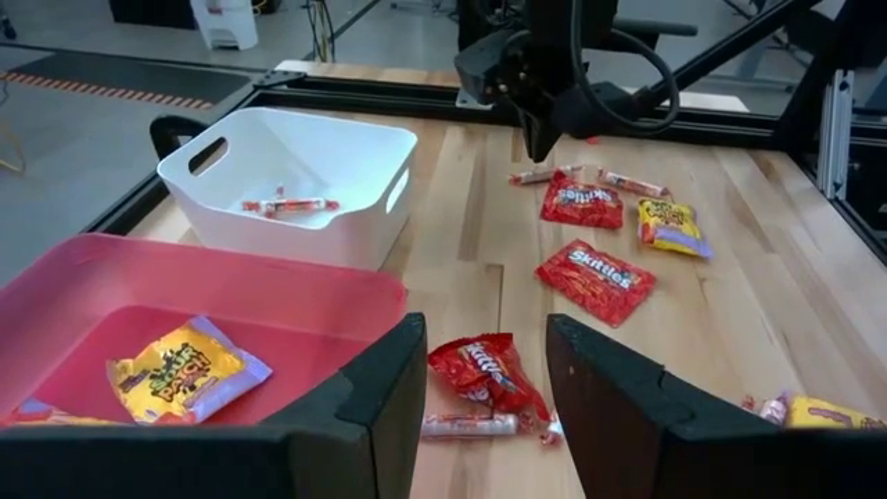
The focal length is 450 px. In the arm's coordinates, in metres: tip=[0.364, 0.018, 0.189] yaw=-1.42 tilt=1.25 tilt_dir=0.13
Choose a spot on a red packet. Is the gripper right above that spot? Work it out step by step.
Red packet: at (477, 373)
Spot straight below the gripper: below the image
Error right in the image ≈ 0.016 m
Error up in the image ≈ 0.112 m
Image right, in the arm's axes = (cos(yaw), sin(yaw)) = (cos(-1.42), sin(-1.42)) = (0.150, -0.989)
Image up, in the arm's axes = (-sin(yaw), cos(yaw)) = (0.989, 0.150)
Move = error right × image right + error up × image up = 0.016 × (0.150, -0.989) + 0.112 × (0.989, 0.150) = (0.113, 0.001) m
New position = tip + move = (0.364, 0.018) + (0.113, 0.001) = (0.477, 0.019) m
Distance to move = √(0.113² + 0.001²) = 0.113 m
Lined up (within 0.02 m)? 0.113 ≥ 0.02, so no
